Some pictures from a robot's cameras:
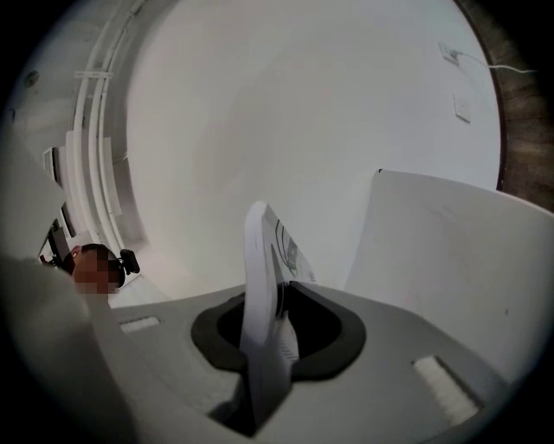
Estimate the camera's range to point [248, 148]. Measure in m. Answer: 0.384 m
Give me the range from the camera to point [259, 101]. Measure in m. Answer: 0.313 m
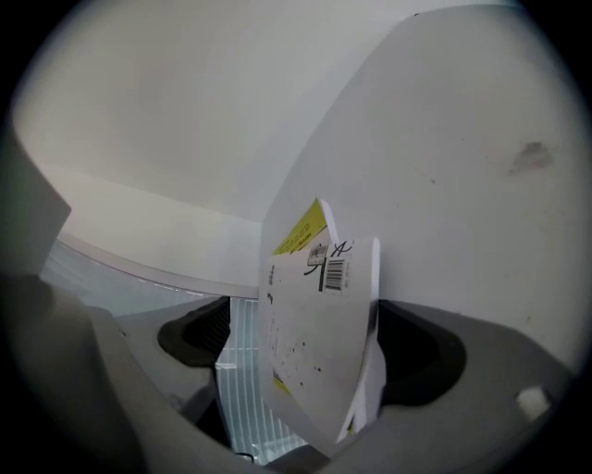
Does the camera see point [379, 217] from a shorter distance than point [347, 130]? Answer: yes
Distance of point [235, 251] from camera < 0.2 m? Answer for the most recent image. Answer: no
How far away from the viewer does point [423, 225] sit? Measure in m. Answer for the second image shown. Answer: 0.078 m
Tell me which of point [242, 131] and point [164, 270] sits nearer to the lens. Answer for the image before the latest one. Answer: point [242, 131]
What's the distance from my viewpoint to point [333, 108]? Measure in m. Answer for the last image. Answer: 0.229 m
